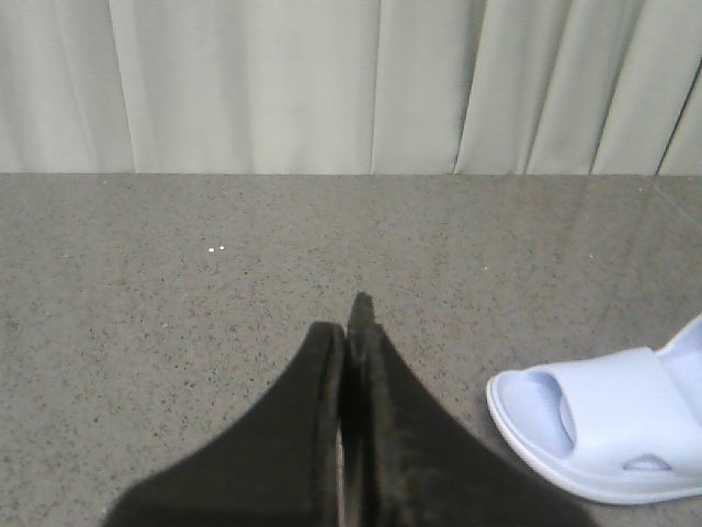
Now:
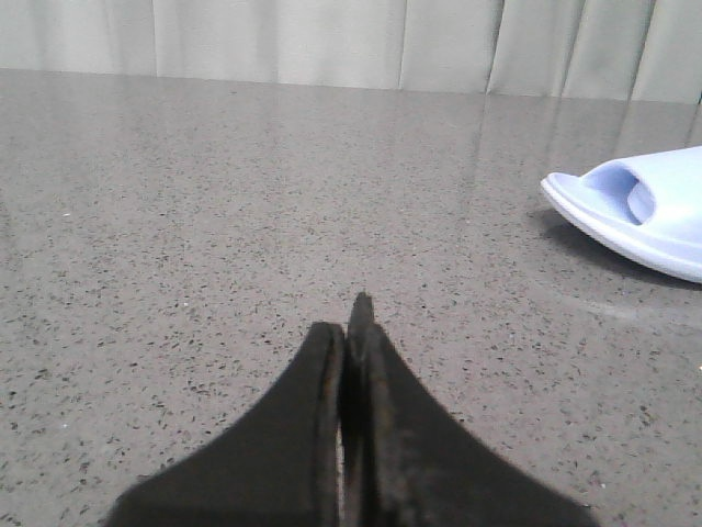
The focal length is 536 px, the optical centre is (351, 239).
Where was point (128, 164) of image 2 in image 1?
[121, 347]
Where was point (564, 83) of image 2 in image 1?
[528, 162]
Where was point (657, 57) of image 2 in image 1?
[617, 136]
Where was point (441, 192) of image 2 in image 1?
hidden
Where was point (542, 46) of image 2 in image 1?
[506, 133]
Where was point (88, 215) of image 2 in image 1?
[92, 444]
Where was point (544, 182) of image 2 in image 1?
[491, 394]
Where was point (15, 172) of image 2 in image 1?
[19, 374]
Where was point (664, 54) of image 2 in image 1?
[623, 133]
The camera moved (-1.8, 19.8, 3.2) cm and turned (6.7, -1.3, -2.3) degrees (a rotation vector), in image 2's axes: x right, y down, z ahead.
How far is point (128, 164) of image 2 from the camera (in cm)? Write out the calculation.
Match in image 1: (121, 347)
Lens distortion: small
With the camera's turn undone = (121, 347) rotated by (-6.7, 1.3, 2.3) degrees = (123, 403)
Shift in y = 403 − 164 = 239 px
Pixels from centre = 403 − 239 = 164 px
Depth = (focal length × move down − pixels from centre × move ahead) ÷ shift = (536 × 19.8 − 164 × 3.2) ÷ 239 = (10612.8 − 524.8) ÷ 239 = 10088 ÷ 239 = 42.2 cm
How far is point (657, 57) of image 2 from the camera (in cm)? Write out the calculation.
Match in image 1: (617, 136)
Lens distortion: small
With the camera's turn undone = (617, 136) rotated by (-6.7, 1.3, 2.3) degrees = (631, 210)
Shift in y = 210 − 57 = 153 px
Pixels from centre = 210 − 239 = -29 px
Depth = (focal length × move down − pixels from centre × move ahead) ÷ shift = (536 × 19.8 − (-29) × 3.2) ÷ 153 = (10612.8 − (-92.8)) ÷ 153 = 10705.6 ÷ 153 = 70.0 cm
